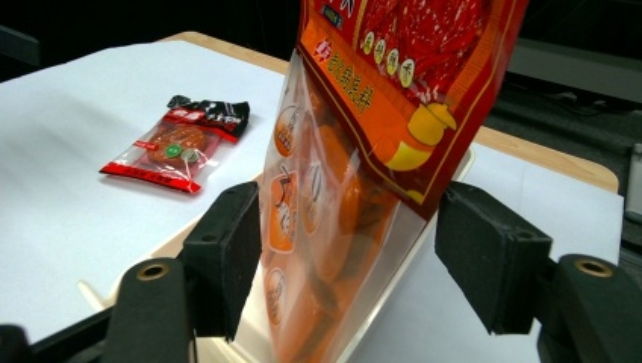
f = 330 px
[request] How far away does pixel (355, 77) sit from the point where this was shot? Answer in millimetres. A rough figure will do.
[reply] 139 millimeters
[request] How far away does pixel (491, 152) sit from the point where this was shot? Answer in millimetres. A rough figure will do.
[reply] 380 millimeters
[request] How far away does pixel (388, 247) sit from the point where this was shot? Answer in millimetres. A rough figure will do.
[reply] 116 millimeters
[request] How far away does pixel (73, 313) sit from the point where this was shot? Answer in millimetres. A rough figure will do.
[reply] 236 millimeters
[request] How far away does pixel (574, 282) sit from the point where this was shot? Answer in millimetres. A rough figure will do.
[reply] 60 millimeters
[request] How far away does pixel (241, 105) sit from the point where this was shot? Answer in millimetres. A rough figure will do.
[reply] 414 millimeters
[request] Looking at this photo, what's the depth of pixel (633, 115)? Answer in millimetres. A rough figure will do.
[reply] 1662 millimeters
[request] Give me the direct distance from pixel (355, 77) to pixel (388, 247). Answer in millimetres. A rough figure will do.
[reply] 71 millimeters
